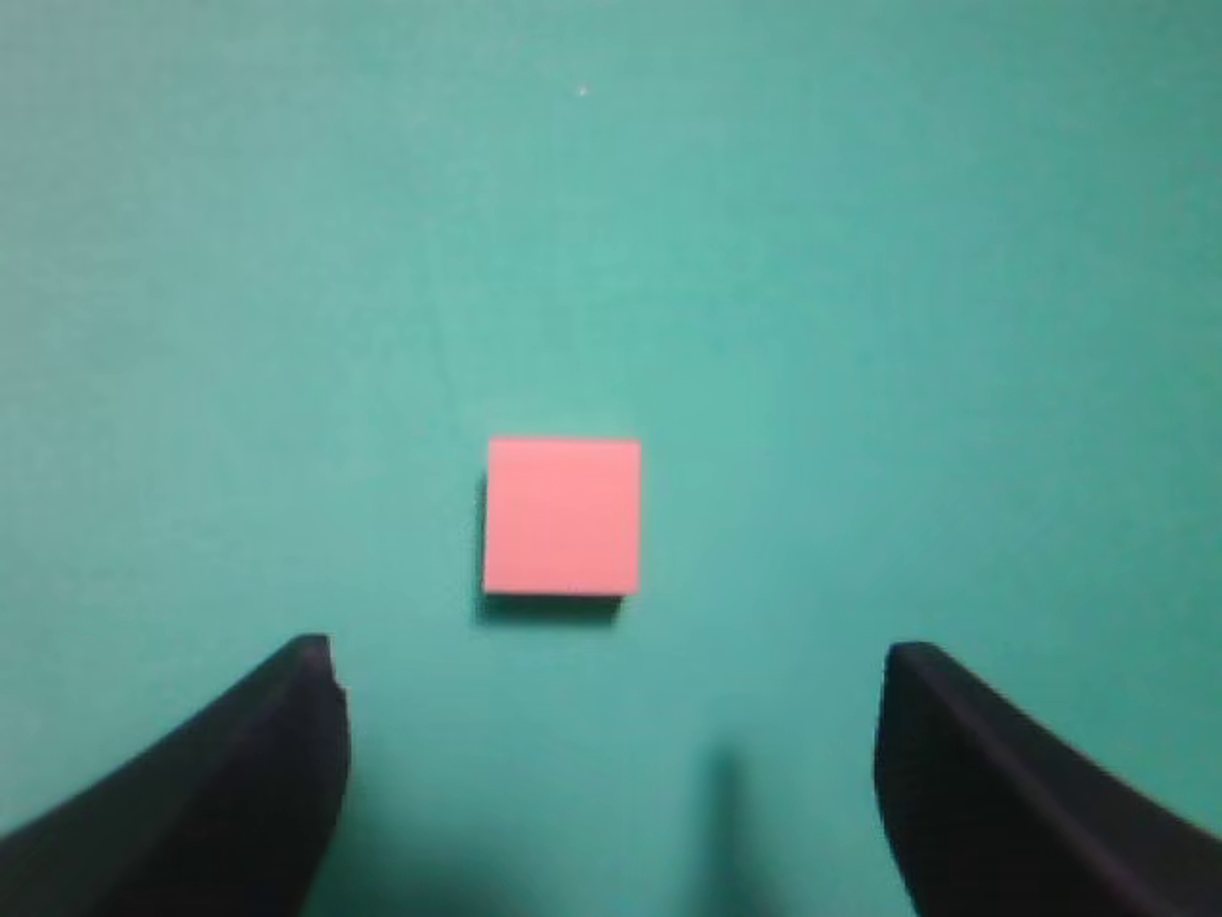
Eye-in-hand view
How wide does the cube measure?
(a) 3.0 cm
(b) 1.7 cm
a
